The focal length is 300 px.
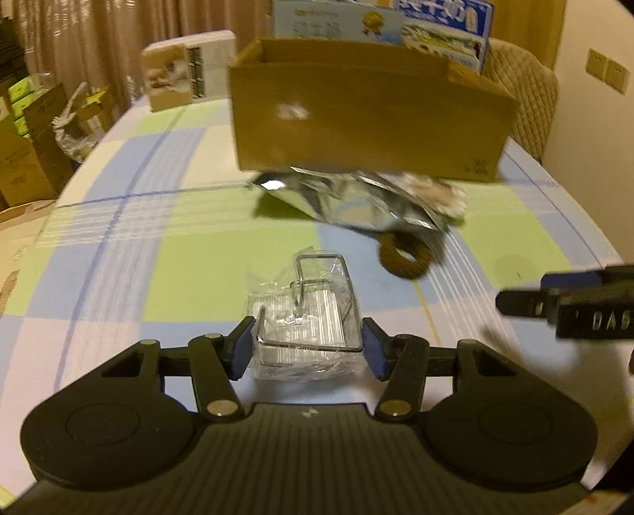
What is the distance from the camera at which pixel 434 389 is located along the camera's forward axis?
6.54 inches

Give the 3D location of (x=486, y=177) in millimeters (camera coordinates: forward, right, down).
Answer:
(335, 236, -99)

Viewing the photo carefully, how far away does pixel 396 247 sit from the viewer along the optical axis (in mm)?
245

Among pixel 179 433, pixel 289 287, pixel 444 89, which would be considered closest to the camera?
pixel 179 433

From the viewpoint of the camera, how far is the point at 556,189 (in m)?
0.36

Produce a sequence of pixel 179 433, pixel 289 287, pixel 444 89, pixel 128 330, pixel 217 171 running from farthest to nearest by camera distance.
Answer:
pixel 217 171 > pixel 444 89 > pixel 128 330 > pixel 289 287 > pixel 179 433

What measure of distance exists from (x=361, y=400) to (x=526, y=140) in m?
1.00

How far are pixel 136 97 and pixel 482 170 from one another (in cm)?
160.9

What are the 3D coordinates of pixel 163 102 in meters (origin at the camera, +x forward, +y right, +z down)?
(0.469, -0.283, -0.289)

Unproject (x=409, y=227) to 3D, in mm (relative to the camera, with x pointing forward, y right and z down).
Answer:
(231, 81, -19)

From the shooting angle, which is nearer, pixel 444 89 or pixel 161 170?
pixel 444 89

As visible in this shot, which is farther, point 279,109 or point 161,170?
point 161,170

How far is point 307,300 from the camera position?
0.525ft

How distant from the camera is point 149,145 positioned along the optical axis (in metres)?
0.38

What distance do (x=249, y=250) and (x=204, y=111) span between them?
0.36 meters

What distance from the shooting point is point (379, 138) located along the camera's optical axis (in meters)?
0.30

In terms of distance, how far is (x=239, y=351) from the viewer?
105 millimetres

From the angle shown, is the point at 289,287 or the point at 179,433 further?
the point at 289,287

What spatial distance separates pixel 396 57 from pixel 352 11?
0.525ft

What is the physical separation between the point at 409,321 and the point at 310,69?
0.24 metres

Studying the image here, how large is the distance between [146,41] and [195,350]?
1.62 m

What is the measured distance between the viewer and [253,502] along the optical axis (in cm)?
3.4

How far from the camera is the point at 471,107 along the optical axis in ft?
0.86
